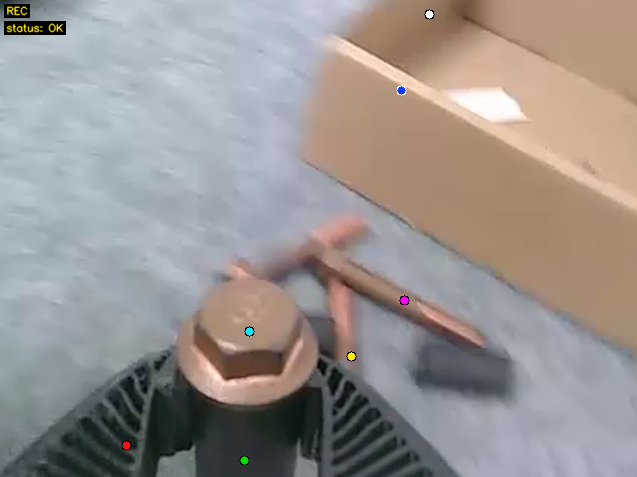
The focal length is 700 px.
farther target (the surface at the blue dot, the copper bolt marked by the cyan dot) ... The surface at the blue dot
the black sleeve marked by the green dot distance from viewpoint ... 118 mm
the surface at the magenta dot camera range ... 287 mm
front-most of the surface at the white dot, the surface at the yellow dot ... The surface at the yellow dot
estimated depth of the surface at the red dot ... 98 mm
